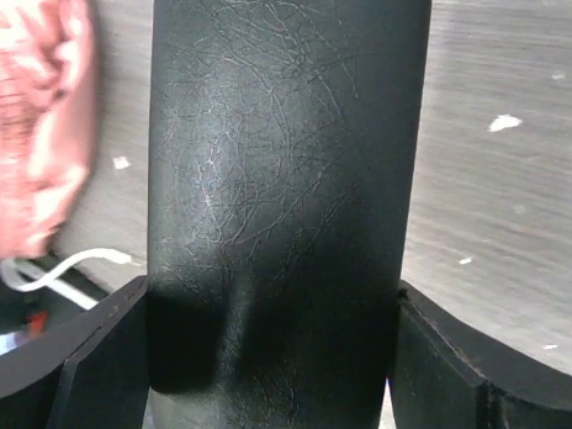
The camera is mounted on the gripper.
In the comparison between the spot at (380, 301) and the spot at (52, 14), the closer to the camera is the spot at (380, 301).
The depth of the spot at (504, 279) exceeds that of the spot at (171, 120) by 12.0cm.
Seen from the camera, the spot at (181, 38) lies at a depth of 10.9cm.
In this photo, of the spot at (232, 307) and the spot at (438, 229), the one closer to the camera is the spot at (232, 307).
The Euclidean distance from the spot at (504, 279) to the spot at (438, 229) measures 3.7cm.
